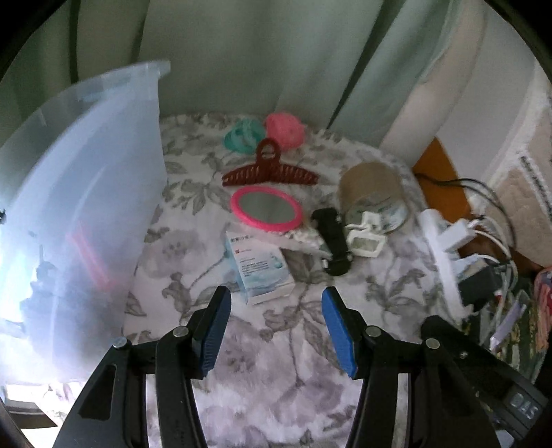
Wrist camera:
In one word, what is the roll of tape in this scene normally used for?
Sticking

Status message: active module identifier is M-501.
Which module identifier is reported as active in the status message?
M-501

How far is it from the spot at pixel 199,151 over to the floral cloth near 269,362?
30.0 centimetres or so.

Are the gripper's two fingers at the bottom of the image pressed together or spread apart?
They are spread apart.

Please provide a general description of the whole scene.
A collection of small household items, including a pink-framed round object, a printed box and a roll of tape, lies grouped on a pale floral fabric. A large translucent plastic container stands on the left, and cables and a white strip are visible on the right. Black gripper fingers extend into view from the bottom.

